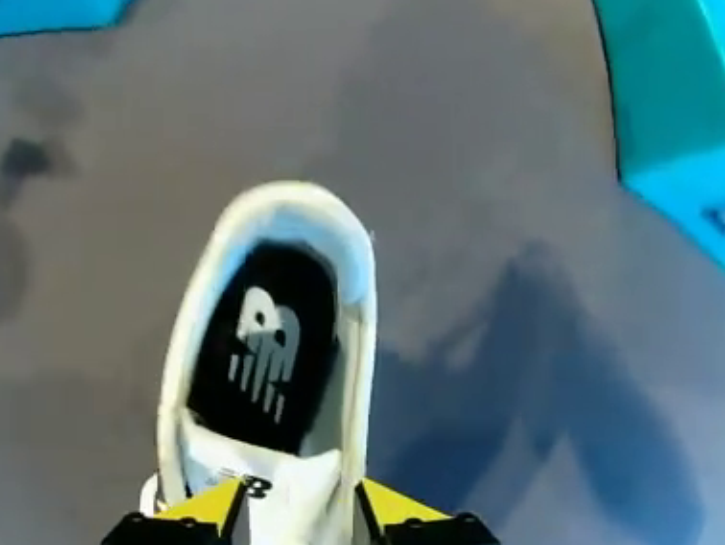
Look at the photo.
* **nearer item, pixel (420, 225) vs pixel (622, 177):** pixel (420, 225)
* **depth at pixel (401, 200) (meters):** 0.242
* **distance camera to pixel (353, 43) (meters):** 0.247
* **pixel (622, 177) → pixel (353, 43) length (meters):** 0.238
